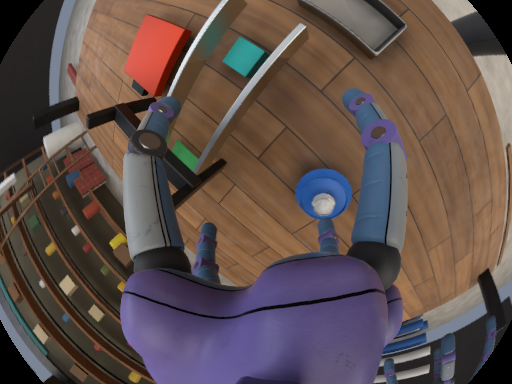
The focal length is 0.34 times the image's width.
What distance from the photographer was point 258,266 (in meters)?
0.49

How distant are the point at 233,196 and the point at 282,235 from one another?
0.14 meters

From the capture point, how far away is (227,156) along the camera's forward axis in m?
0.33

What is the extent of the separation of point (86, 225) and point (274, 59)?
3.50m

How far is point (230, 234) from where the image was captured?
1.474 feet

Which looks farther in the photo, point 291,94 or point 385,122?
point 291,94

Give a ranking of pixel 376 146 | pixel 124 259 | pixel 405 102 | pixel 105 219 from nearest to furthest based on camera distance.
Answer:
pixel 376 146, pixel 405 102, pixel 124 259, pixel 105 219

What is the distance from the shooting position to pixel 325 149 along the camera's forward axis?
0.26 metres

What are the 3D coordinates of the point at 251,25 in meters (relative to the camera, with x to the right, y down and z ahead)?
(-0.007, -0.265, 0.183)

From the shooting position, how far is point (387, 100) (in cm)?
17.8

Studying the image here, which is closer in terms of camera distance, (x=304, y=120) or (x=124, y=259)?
(x=304, y=120)

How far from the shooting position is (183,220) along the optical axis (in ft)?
1.64

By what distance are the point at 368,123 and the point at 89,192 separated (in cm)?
326.1

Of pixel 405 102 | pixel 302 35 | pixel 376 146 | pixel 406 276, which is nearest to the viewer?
pixel 376 146

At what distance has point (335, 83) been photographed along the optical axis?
198 millimetres

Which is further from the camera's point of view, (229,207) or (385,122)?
(229,207)

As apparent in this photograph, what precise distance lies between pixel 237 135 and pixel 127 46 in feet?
1.40

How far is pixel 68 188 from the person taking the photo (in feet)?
6.14

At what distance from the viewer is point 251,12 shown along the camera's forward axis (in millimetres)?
169

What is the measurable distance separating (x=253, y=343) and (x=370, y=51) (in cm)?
28.0

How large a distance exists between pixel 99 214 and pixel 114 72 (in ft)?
10.24

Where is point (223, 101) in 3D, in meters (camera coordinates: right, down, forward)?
(-0.057, -0.159, 0.271)

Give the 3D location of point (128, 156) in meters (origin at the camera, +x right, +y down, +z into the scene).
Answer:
(-0.061, -0.017, 0.066)
